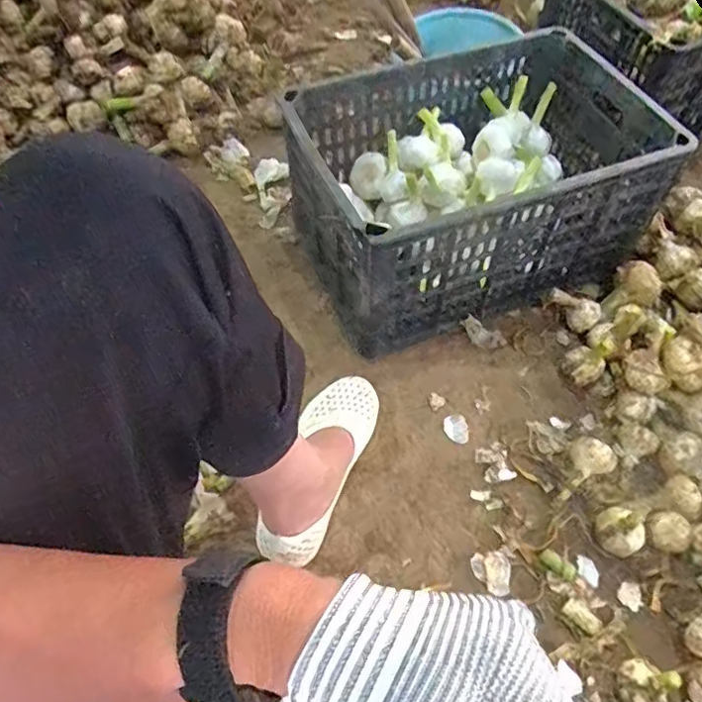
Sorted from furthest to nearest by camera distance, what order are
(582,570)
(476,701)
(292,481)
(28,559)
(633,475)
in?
(633,475) → (582,570) → (292,481) → (28,559) → (476,701)

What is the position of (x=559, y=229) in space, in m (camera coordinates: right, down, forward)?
(0.258, -0.150, 0.688)

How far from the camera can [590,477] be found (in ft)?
2.176

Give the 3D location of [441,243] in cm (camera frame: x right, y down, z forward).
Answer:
(10.1, -12.0, 62.4)

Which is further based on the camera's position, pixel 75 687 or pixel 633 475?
pixel 633 475

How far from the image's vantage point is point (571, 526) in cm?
63.7

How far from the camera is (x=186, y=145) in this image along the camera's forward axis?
963 mm

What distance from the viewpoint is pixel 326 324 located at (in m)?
0.784

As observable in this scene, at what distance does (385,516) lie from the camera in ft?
2.104

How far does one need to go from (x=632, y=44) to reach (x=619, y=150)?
19.2 centimetres

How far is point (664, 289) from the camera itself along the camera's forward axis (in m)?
0.794

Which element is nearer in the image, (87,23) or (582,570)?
(582,570)

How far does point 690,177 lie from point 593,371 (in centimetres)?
45.1

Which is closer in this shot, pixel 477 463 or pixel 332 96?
pixel 477 463

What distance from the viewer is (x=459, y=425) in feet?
2.281

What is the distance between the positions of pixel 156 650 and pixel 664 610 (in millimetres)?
577

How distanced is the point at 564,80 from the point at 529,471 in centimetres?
56.1

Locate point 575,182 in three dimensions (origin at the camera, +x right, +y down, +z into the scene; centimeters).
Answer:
(25.1, -18.8, 62.3)

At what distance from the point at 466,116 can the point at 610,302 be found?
349mm

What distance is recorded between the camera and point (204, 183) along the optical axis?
911 mm

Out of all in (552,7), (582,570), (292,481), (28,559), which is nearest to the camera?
(28,559)

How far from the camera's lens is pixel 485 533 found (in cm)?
62.9

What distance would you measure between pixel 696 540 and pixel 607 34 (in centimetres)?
71.2
